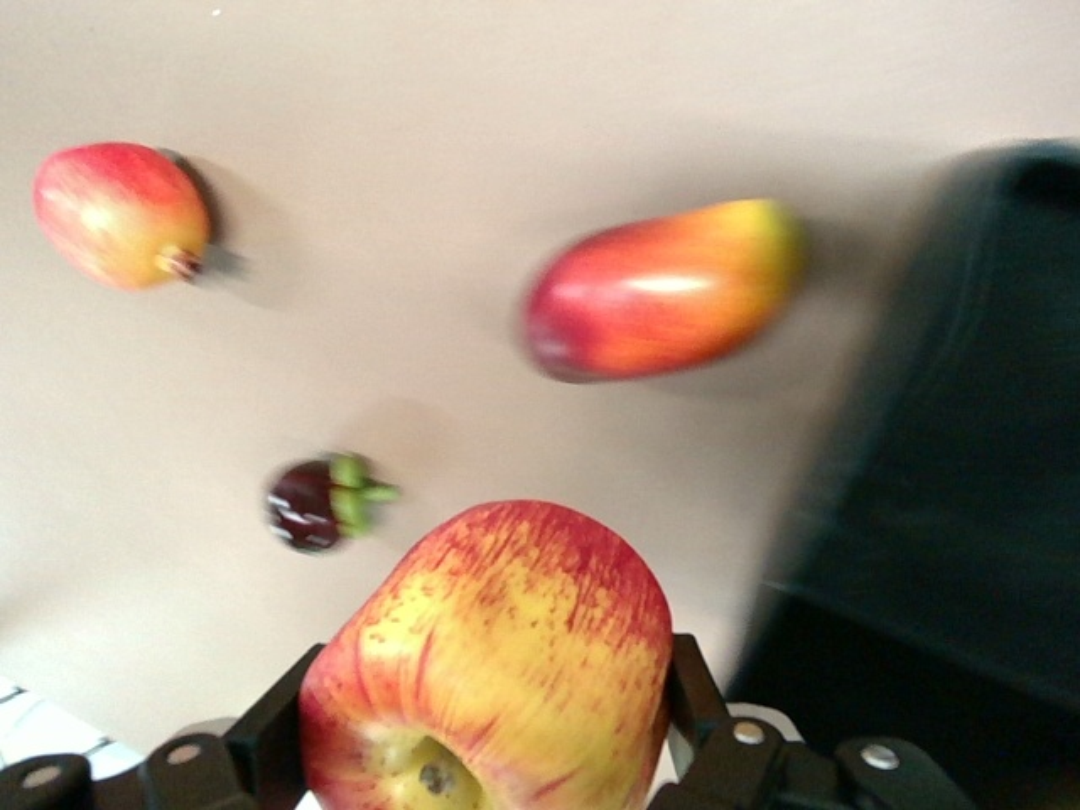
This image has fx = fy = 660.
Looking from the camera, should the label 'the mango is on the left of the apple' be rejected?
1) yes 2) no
1
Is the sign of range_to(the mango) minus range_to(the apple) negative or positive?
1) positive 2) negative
1
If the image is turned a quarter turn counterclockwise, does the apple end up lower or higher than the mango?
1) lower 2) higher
1
